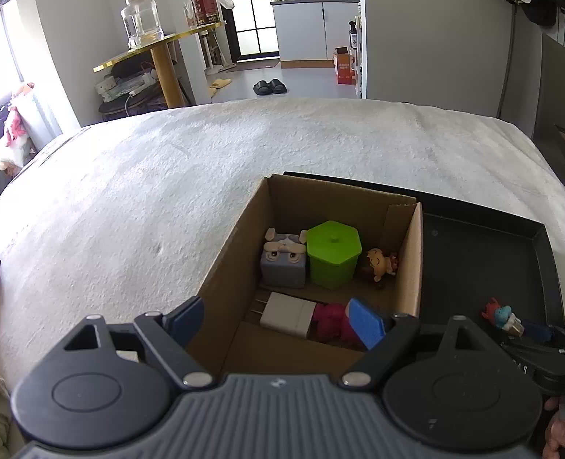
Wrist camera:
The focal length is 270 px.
Can you measure the white fuzzy bed cover at x=134, y=204 to the grey cube toy at x=282, y=260? approx. 13.1 inches
For this image, is the small doll at x=379, y=262 less than 8 inches away from the camera? no
Can you tell me which is farther away, the spot at x=410, y=326 or the green hexagonal container at x=334, y=253? the green hexagonal container at x=334, y=253
depth from camera for the spot at x=282, y=75 approx. 90.3 inches
Which is at less depth: the white fuzzy bed cover at x=134, y=204 or the grey cube toy at x=282, y=260? the grey cube toy
Estimate depth: the spot at x=462, y=218. approx. 12.6 inches
Which is the closer of the two, the white charger at x=286, y=313 or the spot at x=312, y=93? the white charger at x=286, y=313
How far is the pink toy at x=332, y=320 from me, looking through this camera? approx. 9.2 inches
